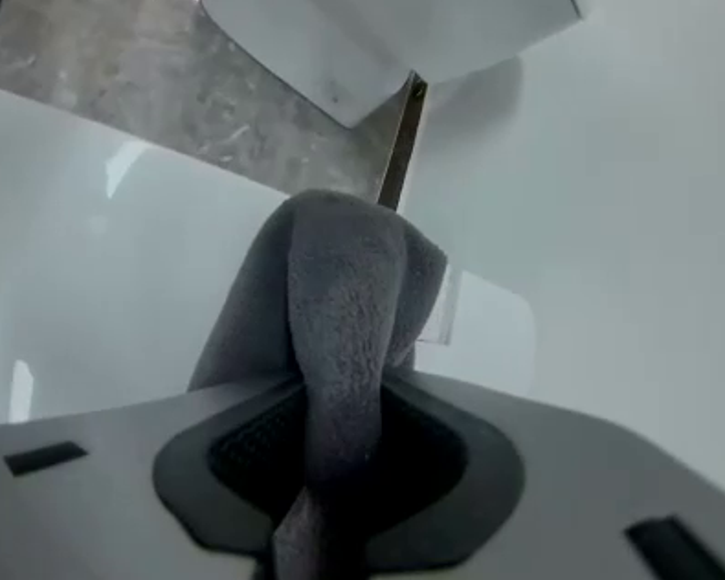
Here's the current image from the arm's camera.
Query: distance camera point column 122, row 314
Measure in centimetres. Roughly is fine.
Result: Approx. 8 cm
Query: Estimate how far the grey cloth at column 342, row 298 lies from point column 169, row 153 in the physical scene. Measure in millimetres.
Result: Approx. 82 mm
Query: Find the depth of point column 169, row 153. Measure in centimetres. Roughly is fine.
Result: Approx. 8 cm
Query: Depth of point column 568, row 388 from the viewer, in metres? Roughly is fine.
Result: Approx. 0.31 m
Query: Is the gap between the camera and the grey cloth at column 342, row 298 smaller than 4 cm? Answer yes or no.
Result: No
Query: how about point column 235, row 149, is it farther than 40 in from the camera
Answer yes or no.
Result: No
